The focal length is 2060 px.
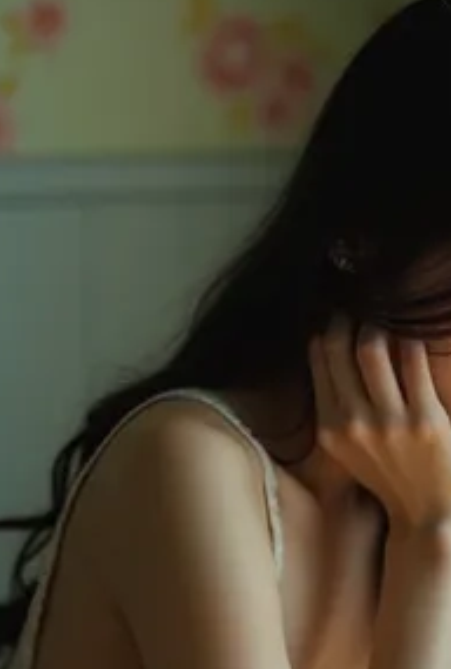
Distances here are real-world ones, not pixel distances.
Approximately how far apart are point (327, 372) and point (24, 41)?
3.04 feet

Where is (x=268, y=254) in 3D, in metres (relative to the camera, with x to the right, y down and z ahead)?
(0.03, -0.06, 1.63)

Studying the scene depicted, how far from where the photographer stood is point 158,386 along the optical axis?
5.43 feet

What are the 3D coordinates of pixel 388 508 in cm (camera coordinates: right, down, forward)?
(12, 13, 155)

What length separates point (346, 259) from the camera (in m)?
1.56

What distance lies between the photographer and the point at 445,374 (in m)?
1.56

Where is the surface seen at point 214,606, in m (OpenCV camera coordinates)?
(-0.01, 0.19, 1.42)

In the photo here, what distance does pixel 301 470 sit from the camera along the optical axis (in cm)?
163

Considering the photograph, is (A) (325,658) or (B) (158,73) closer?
(A) (325,658)

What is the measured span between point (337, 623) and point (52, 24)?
0.99 metres

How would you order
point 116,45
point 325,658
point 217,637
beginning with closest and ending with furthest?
1. point 217,637
2. point 325,658
3. point 116,45

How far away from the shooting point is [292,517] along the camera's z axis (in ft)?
5.24

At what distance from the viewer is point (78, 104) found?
242cm

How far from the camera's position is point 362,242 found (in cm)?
155

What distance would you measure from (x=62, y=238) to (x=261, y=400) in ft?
2.77

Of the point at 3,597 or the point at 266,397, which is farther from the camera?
the point at 3,597

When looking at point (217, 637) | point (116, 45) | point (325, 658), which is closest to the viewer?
point (217, 637)

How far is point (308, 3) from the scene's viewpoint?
8.20 ft

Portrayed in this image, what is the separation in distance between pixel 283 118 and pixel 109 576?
108 cm

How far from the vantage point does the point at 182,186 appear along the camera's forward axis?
2462 mm

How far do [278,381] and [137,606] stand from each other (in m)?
0.25

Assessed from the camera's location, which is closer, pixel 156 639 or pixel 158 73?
pixel 156 639
